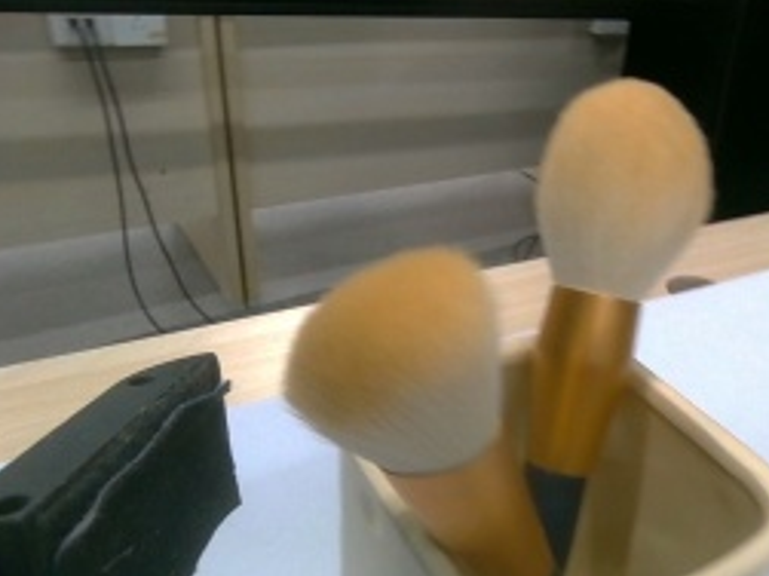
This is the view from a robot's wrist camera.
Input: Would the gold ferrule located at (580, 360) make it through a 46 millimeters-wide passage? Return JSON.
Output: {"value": true}
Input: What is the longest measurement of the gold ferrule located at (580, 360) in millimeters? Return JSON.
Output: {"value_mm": 44}
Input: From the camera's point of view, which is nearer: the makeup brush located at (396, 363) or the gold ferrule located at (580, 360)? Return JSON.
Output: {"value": "makeup brush"}
